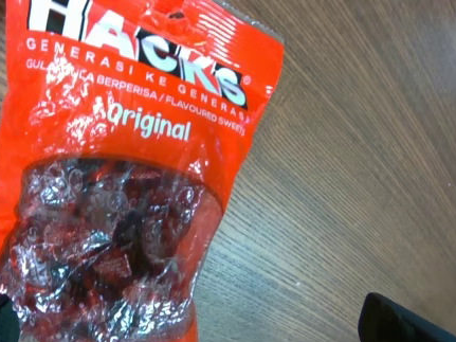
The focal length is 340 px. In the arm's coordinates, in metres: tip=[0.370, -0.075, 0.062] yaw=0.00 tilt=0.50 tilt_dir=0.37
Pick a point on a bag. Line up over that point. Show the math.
Bag: at (142, 75)
Where the gripper would land: (141, 258)
Error right in the image ≈ 0.004 m
Error up in the image ≈ 0.064 m
Image right, in the arm's axes = (cos(yaw), sin(yaw)) = (cos(0.00), sin(0.00)) = (1.000, 0.000)
Image up, in the arm's axes = (-sin(yaw), cos(yaw)) = (0.000, 1.000)
Move = error right · image right + error up · image up = 0.004 · (1.000, 0.000) + 0.064 · (0.000, 1.000) = (0.004, 0.064) m
Target = tip + move = (0.370, -0.075) + (0.004, 0.064) = (0.374, -0.011) m
Length of the move = √(0.004² + 0.064²) = 0.064 m
Lined up before moving (within 0.02 m)? 0.064 ≥ 0.02, so no
